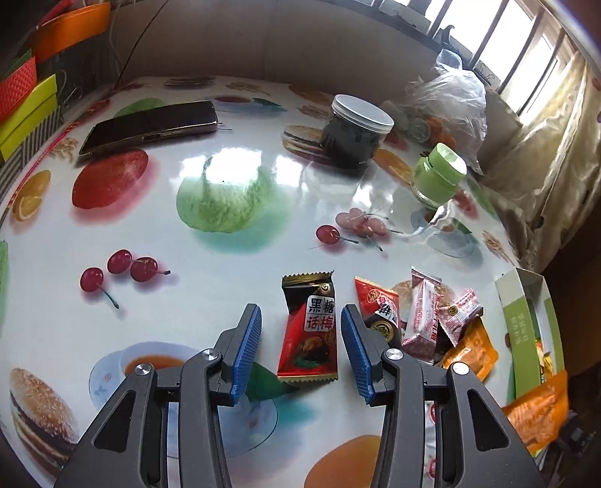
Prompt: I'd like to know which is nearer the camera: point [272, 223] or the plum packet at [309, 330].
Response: It's the plum packet at [309, 330].

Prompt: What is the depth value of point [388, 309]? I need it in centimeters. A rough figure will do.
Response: Point [388, 309] sits about 13cm away.

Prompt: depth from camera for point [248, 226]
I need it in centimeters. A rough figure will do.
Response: The camera is 16cm from point [248, 226].

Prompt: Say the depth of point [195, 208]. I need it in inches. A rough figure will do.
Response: About 6in from the camera.

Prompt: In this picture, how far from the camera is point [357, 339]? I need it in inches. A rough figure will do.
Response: I'd say 3in.

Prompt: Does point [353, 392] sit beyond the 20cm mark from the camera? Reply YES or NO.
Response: NO

